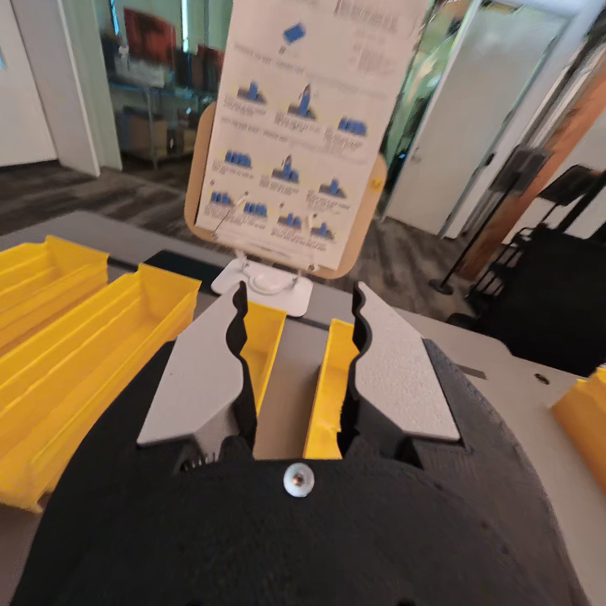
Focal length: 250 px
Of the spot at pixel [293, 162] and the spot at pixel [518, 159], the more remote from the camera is the spot at pixel [518, 159].
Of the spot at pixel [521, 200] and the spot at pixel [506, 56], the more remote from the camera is the spot at pixel [506, 56].
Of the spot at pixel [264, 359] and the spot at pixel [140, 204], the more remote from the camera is the spot at pixel [140, 204].
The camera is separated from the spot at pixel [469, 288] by 272 centimetres.
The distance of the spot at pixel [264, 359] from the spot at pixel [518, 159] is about 250 centimetres.
